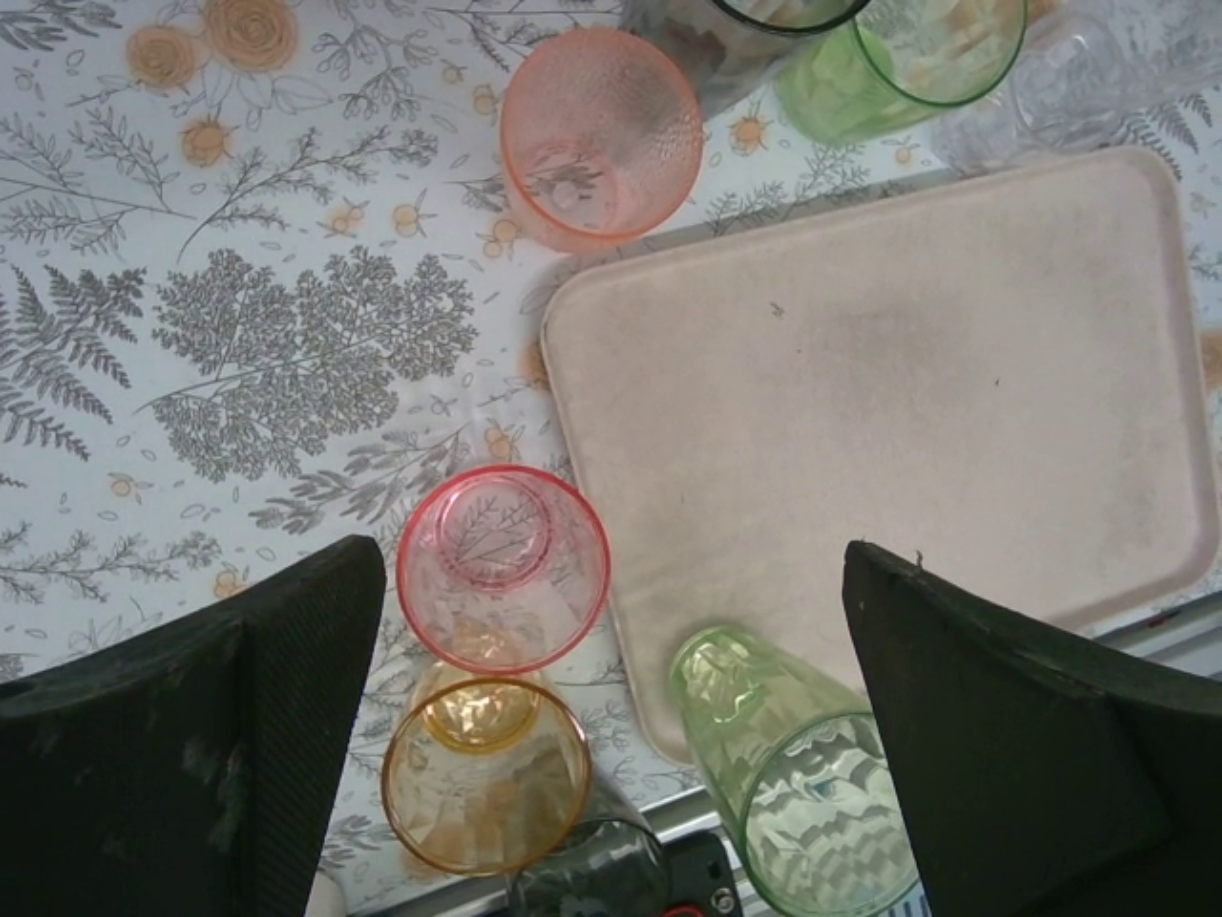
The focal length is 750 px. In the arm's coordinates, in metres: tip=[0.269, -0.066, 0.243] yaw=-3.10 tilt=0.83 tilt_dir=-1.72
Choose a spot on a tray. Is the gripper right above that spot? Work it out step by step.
Tray: at (948, 377)
Spot straight below the gripper: (523, 473)
Offset right in the picture ≈ 0.239 m
Offset up in the picture ≈ 0.050 m
Picture right, in the arm's axes = (cos(yaw), sin(yaw)) = (cos(-3.10), sin(-3.10)) = (-0.999, -0.042)
Picture up, in the arm's axes = (-sin(yaw), cos(yaw)) = (0.042, -0.999)
Move = offset right * picture right + offset up * picture up = 0.239 * (-0.999, -0.042) + 0.050 * (0.042, -0.999) = (-0.237, -0.060) m
Goal = tip + move = (0.269, -0.066) + (-0.237, -0.060) = (0.032, -0.126) m
Length of the move = sqrt((-0.237)^2 + (-0.060)^2) = 0.244 m
Lined up (within 0.02 m)? 0.244 >= 0.02, so no
